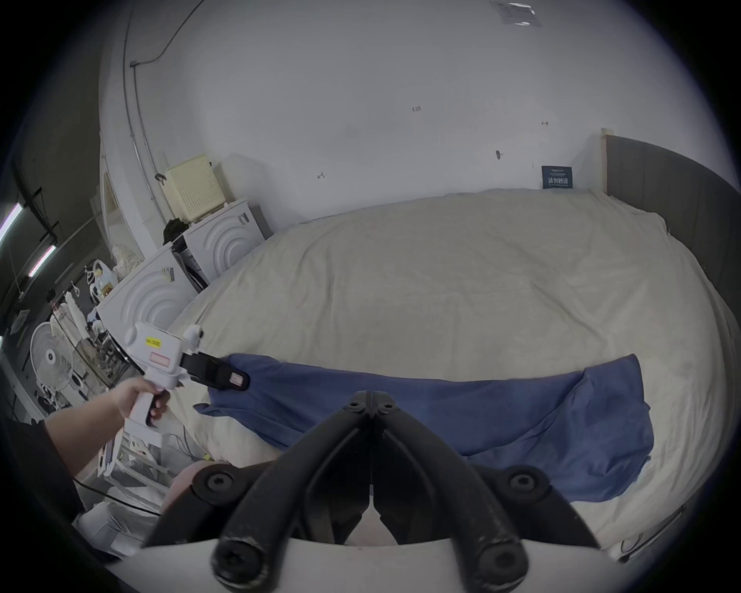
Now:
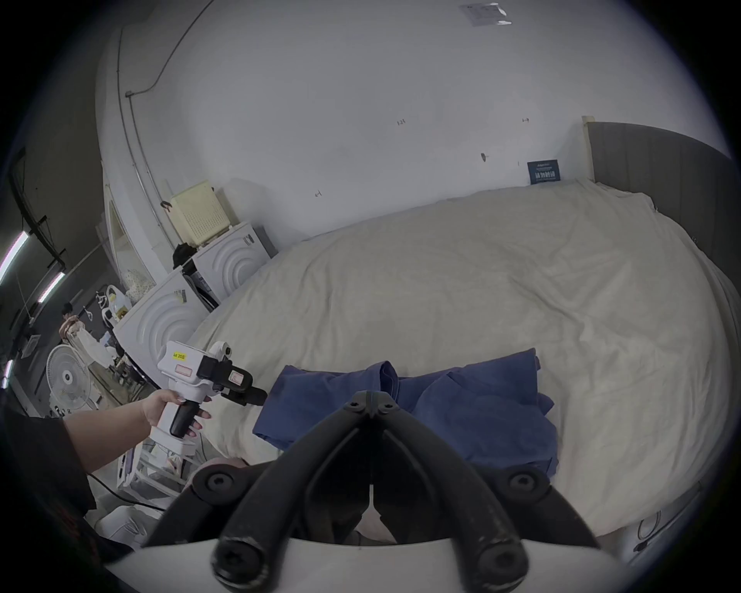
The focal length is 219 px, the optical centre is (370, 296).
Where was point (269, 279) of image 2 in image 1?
[263, 262]
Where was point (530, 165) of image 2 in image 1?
[545, 169]
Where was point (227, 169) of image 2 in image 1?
[227, 144]
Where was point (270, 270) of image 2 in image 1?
[264, 252]
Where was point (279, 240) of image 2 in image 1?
[275, 221]
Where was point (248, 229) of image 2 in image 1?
[244, 207]
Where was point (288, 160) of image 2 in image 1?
[292, 138]
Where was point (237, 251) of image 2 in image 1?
[230, 230]
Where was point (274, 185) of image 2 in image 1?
[275, 163]
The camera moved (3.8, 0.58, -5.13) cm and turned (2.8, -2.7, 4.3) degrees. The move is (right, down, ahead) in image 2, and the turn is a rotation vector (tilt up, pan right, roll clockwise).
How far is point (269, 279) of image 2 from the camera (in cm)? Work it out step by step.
Match in image 1: (263, 262)
Lens distortion: too large to triangulate
Estimated depth ≈ 97.1 cm
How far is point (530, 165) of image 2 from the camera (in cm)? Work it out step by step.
Match in image 1: (545, 169)
Lens distortion: too large to triangulate
Estimated depth ≈ 75.1 cm
